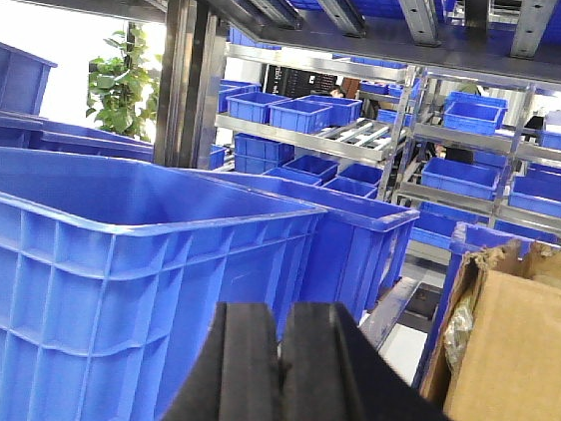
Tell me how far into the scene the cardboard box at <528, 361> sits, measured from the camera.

29.4 cm

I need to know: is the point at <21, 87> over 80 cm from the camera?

Yes

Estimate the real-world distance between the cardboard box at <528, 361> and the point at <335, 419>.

26.2 cm

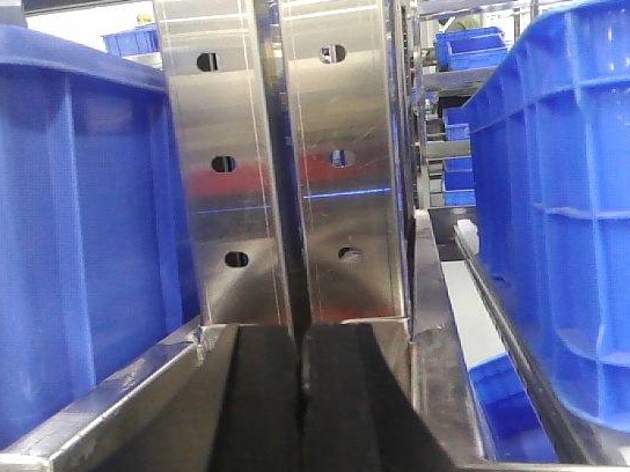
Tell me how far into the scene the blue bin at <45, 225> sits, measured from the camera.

24.9 cm

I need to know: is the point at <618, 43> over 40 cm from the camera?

No

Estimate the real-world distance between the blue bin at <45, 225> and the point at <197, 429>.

19.8 cm

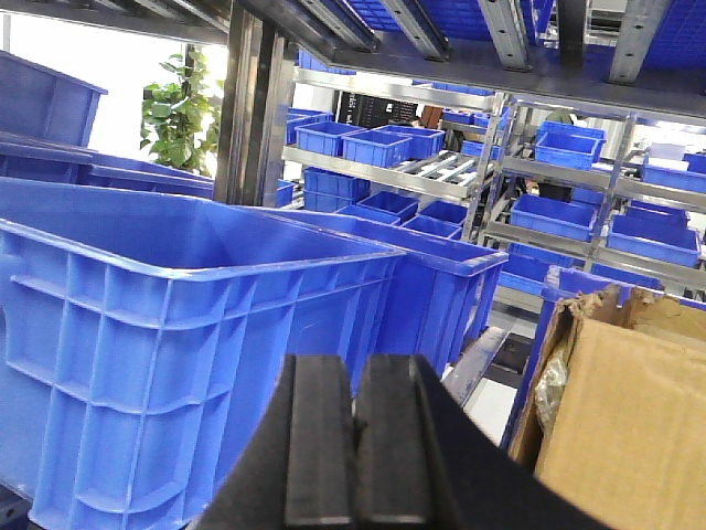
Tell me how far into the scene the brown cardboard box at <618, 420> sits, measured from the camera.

29.5 cm

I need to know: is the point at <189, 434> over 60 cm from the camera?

No

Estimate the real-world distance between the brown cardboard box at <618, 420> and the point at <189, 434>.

23.7 cm

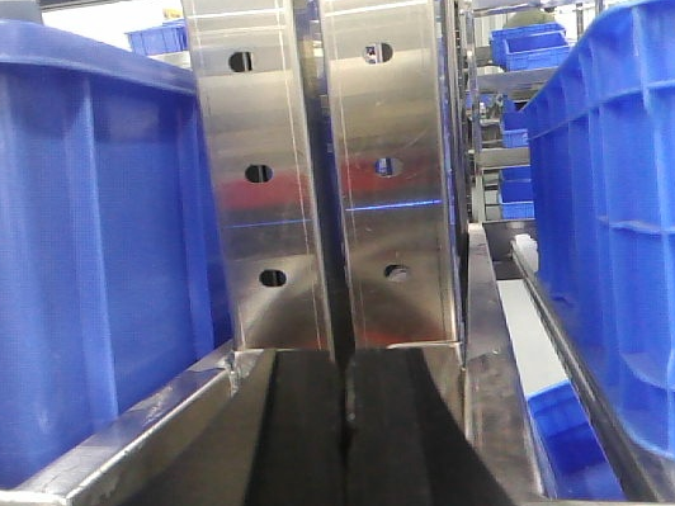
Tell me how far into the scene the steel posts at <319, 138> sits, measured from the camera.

29.4 cm

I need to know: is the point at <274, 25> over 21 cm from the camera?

Yes

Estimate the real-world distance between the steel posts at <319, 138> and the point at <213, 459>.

22.5 cm

